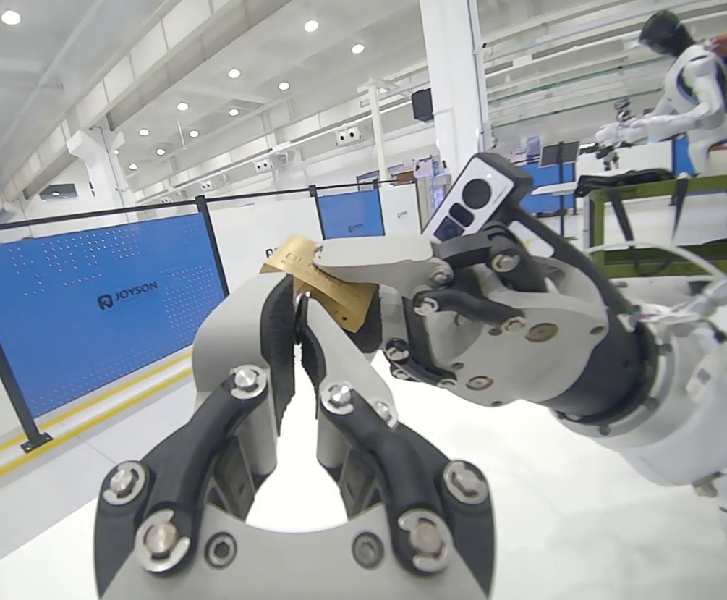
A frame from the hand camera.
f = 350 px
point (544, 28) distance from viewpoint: 4.918 m
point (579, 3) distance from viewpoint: 4.598 m
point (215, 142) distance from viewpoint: 6.345 m
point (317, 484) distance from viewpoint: 0.391 m
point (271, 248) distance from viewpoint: 3.079 m
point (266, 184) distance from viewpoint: 6.579 m
